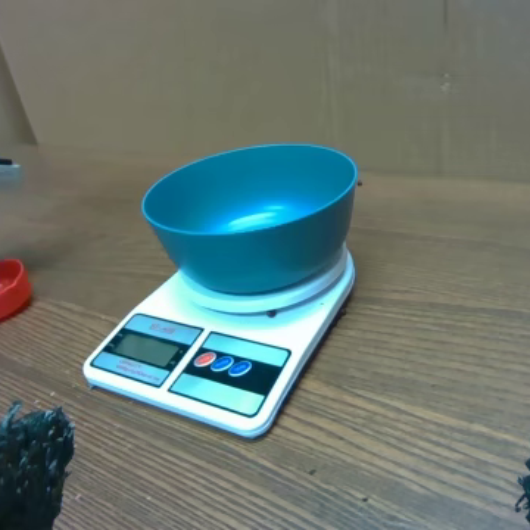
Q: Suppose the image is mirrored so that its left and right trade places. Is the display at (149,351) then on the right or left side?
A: right
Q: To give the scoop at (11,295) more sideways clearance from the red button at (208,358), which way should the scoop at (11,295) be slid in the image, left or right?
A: left
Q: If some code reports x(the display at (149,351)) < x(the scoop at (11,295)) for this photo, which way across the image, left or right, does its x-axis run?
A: left
